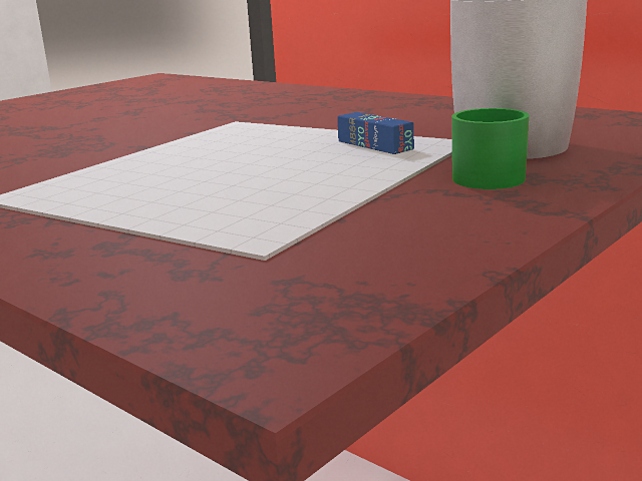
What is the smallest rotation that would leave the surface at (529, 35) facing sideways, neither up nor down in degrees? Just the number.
1
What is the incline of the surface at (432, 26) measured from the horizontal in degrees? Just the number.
90
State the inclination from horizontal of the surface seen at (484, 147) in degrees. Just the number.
89
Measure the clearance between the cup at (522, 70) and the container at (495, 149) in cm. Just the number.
1.6
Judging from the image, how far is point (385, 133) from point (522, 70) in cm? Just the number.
11.8
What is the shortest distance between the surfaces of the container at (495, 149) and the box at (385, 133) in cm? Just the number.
6.9
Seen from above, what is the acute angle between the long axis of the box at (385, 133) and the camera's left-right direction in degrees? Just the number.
52
